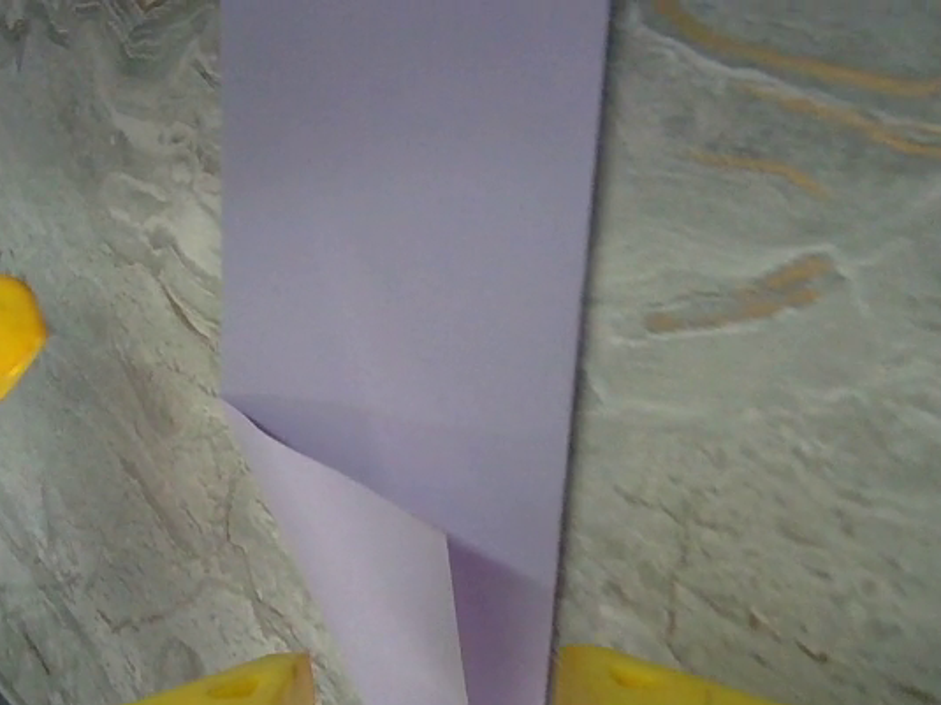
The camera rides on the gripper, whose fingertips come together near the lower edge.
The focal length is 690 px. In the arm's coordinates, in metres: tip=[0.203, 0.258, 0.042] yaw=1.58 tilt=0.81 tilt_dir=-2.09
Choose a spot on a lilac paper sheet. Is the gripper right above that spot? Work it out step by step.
Lilac paper sheet: pixel (412, 141)
Where the gripper would land: (543, 628)
Gap right in the image ≈ -0.024 m
Gap up in the image ≈ 0.083 m
Image right, in the arm's axes = (cos(yaw), sin(yaw)) = (cos(1.58), sin(1.58)) = (-0.009, 1.000)
Image up, in the arm's axes = (-sin(yaw), cos(yaw)) = (-1.000, -0.009)
Move = gap right × image right + gap up × image up = -0.024 × (-0.009, 1.000) + 0.083 × (-1.000, -0.009) = (-0.083, -0.025) m
Target = tip + move = (0.203, 0.258) + (-0.083, -0.025) = (0.120, 0.233) m
Length of the move = √((-0.083)² + (-0.025)²) = 0.087 m
Lined up (within 0.02 m)? 0.087 ≥ 0.02, so no
